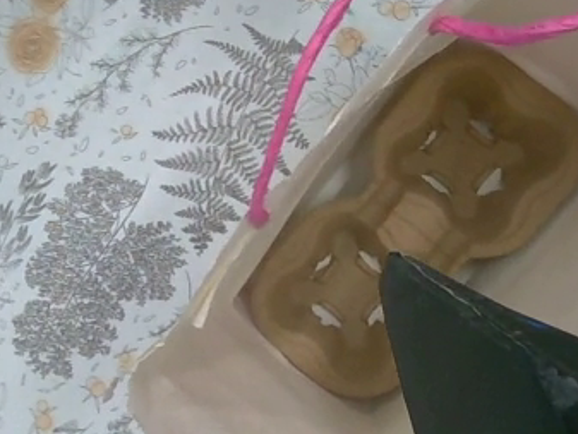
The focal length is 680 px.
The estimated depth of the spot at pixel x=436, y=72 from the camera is 0.43 m.
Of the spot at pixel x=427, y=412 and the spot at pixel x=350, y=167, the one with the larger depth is the spot at pixel x=350, y=167.
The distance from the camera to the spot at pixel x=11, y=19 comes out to 0.46 m.
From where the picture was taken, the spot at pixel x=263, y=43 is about 0.45 m away.
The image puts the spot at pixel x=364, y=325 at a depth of 0.45 m.
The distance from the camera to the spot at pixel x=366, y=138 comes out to 0.45 m.
